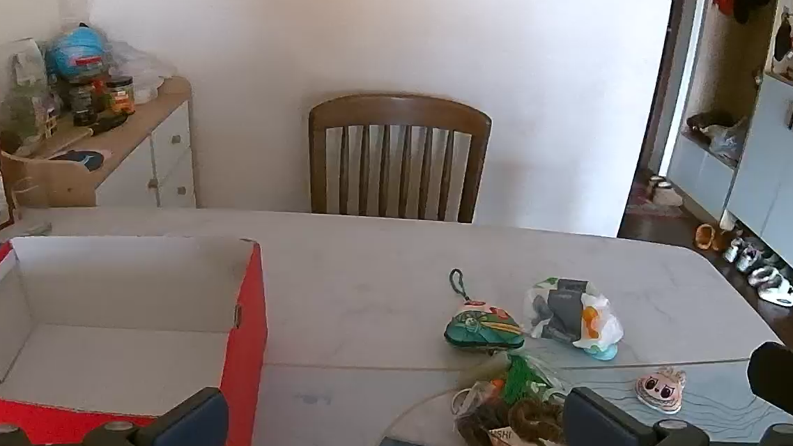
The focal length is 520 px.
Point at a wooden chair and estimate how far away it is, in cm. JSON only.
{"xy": [399, 159], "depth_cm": 129.3}
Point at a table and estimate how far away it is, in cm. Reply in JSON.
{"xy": [347, 284], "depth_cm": 59.0}
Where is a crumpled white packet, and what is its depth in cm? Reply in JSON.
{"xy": [577, 316], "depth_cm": 49.5}
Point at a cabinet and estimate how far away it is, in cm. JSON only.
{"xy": [145, 152], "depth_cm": 93.3}
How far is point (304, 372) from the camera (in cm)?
46.7
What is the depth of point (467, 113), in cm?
120.0
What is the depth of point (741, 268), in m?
2.132
